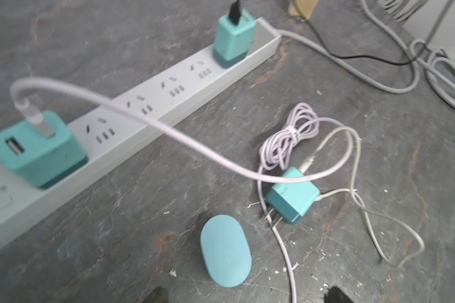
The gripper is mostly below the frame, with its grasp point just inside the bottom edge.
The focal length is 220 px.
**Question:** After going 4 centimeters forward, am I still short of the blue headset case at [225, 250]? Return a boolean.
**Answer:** true

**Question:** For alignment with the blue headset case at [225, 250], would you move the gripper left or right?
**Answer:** left

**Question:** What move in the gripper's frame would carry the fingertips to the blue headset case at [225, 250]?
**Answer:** left 1.8 centimeters, down 5.8 centimeters and forward 8.1 centimeters

